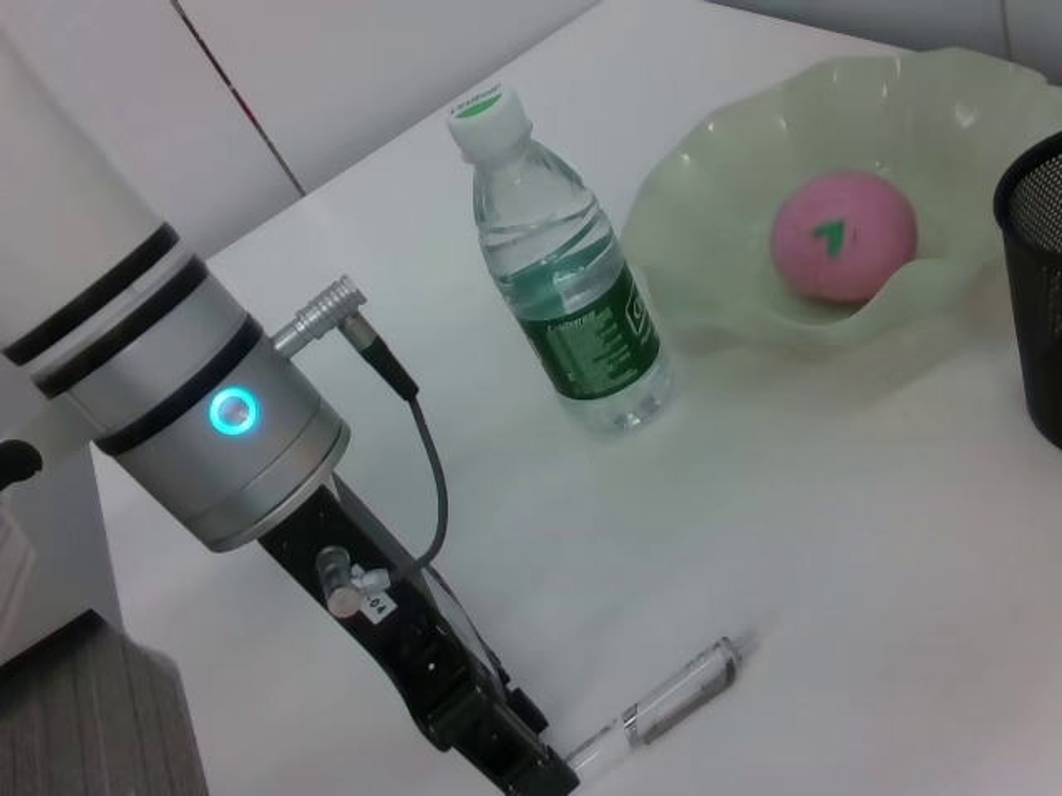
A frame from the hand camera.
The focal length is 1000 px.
The bottle is roughly 6 cm across.
Out of the fruit plate and the pen, the one further from the camera is the fruit plate.
